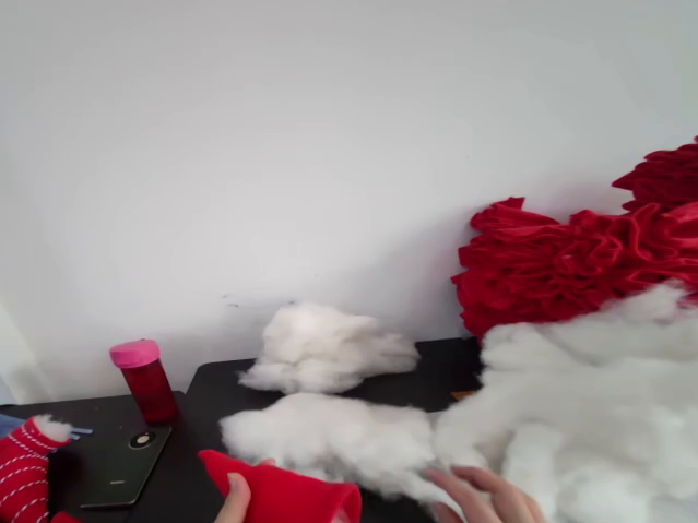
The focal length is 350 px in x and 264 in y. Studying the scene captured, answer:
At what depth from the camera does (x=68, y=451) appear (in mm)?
424

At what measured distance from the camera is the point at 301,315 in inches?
22.15

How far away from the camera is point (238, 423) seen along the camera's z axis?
0.426 meters

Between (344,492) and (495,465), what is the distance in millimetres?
227

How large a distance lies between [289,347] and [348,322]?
0.118 m

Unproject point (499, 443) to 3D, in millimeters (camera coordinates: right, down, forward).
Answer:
(166, 271, 389)

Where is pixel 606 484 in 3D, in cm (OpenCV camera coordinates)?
(24.5, 28.9, 35.0)

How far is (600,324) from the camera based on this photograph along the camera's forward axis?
468 millimetres

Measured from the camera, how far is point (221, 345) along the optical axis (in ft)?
2.391

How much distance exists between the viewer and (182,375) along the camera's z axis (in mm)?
697

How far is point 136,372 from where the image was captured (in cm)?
48.0

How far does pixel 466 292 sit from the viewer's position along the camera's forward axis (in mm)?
703

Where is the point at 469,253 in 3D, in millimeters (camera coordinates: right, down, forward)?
(223, -11, 749)

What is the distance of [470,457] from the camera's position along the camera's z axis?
1.238 ft

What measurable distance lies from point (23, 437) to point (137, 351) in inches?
8.73

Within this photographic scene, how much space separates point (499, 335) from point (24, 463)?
69.1 cm

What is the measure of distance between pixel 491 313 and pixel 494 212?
0.244 meters

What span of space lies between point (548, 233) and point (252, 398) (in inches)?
23.51
